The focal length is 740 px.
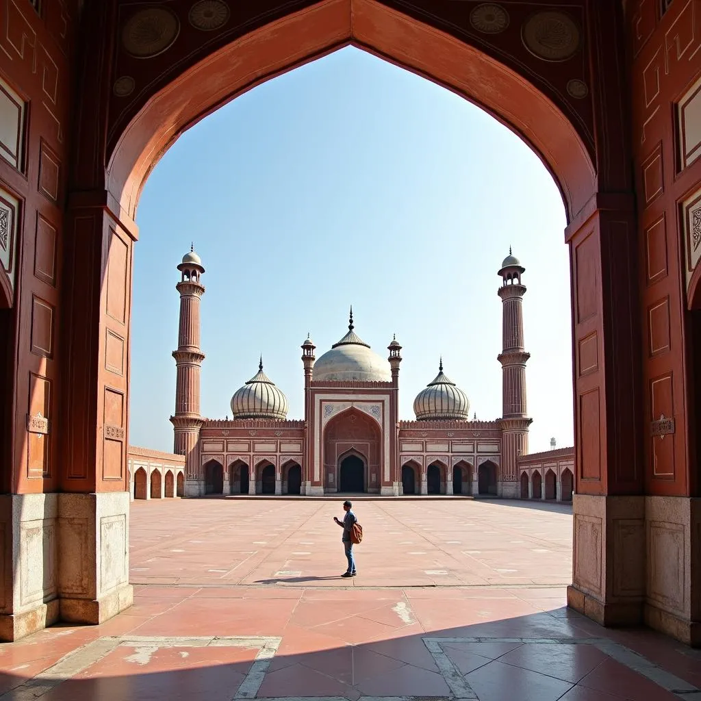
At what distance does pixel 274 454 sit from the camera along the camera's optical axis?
3297cm

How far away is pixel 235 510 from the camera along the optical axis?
20.7m

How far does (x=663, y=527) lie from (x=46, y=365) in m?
4.43

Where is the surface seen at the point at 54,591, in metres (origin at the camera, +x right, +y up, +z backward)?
(-2.08, -1.70, -5.22)

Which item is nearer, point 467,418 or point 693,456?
point 693,456

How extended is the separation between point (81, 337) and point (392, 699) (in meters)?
3.42

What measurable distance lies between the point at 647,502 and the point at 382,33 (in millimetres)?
4514

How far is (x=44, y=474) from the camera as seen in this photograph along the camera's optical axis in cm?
520

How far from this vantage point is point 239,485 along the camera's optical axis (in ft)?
114

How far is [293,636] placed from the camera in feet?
15.7

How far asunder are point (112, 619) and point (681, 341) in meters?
4.40

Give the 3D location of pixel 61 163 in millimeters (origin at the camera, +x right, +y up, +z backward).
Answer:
(-2198, 1423, -5645)

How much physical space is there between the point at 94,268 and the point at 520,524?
461 inches

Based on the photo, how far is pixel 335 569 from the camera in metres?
8.11

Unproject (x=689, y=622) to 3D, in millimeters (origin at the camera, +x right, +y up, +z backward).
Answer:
(2096, -1682, -4590)

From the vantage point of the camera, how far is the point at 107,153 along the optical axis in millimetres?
5805

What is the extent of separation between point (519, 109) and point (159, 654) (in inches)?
202

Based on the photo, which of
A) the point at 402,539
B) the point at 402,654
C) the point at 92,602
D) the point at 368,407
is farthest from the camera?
the point at 368,407

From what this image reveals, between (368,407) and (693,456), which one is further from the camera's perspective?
(368,407)

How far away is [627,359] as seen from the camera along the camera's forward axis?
546cm

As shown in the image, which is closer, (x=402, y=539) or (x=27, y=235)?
(x=27, y=235)

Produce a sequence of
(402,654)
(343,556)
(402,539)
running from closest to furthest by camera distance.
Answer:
1. (402,654)
2. (343,556)
3. (402,539)

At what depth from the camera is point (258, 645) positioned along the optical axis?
455 cm
